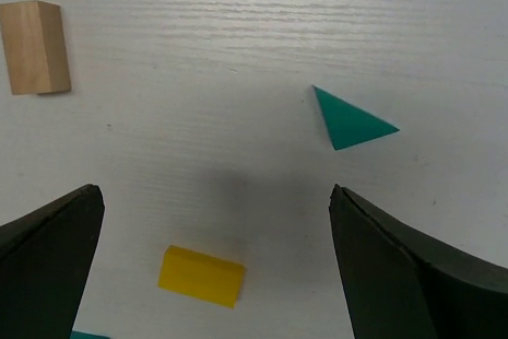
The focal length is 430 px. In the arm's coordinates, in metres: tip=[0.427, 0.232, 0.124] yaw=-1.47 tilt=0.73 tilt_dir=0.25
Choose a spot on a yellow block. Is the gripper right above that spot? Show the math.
Yellow block: at (191, 273)
Where the gripper would land: (246, 148)
Error right in the picture ≈ -0.032 m
Error up in the picture ≈ -0.078 m
Picture right, in the arm's axes = (cos(yaw), sin(yaw)) = (cos(-1.47), sin(-1.47)) = (0.101, -0.995)
Picture up, in the arm's axes = (-sin(yaw), cos(yaw)) = (0.995, 0.101)
Move = error right × picture right + error up × picture up = -0.032 × (0.101, -0.995) + (-0.078) × (0.995, 0.101) = (-0.081, 0.024) m
New position = tip + move = (0.427, 0.232) + (-0.081, 0.024) = (0.346, 0.256) m
Length of the move = √((-0.081)² + 0.024²) = 0.084 m
Lined up (within 0.02 m)? 0.084 ≥ 0.02, so no
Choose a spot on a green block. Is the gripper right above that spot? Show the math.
Green block: at (351, 126)
Where the gripper would land: (246, 148)
Error right in the picture ≈ 0.056 m
Error up in the picture ≈ 0.016 m
Picture right, in the arm's axes = (cos(yaw), sin(yaw)) = (cos(-1.47), sin(-1.47)) = (0.101, -0.995)
Picture up, in the arm's axes = (-sin(yaw), cos(yaw)) = (0.995, 0.101)
Move = error right × picture right + error up × picture up = 0.056 × (0.101, -0.995) + 0.016 × (0.995, 0.101) = (0.022, -0.054) m
New position = tip + move = (0.427, 0.232) + (0.022, -0.054) = (0.449, 0.178) m
Length of the move = √(0.022² + (-0.054)²) = 0.058 m
Lined up (within 0.02 m)? 0.058 ≥ 0.02, so no
